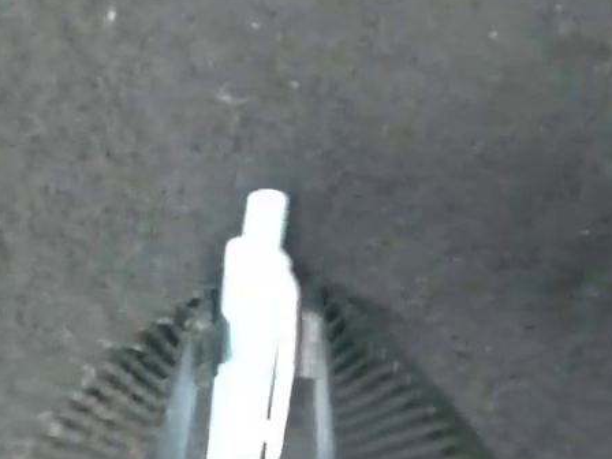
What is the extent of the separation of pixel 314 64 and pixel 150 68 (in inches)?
1.18

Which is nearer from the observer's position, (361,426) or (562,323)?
(361,426)

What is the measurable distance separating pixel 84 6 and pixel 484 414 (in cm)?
12.1

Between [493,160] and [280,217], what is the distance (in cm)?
4.2

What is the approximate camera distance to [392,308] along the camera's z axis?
0.134 m

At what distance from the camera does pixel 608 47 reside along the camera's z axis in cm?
11.2

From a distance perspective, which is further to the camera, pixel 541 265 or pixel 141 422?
pixel 541 265

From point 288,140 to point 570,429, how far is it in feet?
0.310

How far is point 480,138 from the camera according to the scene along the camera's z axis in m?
0.119

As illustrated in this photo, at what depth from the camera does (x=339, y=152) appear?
12.0 cm

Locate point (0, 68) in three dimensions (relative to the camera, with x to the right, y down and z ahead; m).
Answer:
(-0.056, -0.030, 0.111)

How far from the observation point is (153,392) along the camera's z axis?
10.1cm

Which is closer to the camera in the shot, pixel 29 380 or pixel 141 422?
pixel 141 422

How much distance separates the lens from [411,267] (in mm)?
130

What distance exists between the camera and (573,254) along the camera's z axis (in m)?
0.129

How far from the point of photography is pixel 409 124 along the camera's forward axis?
11.8cm

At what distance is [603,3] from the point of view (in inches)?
4.29

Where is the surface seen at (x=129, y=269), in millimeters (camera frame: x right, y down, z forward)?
(-38, 9, 130)

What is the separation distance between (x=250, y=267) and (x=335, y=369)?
0.027m

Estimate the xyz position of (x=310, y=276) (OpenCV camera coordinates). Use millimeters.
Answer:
(1, 10, 129)

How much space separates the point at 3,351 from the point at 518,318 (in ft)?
0.375
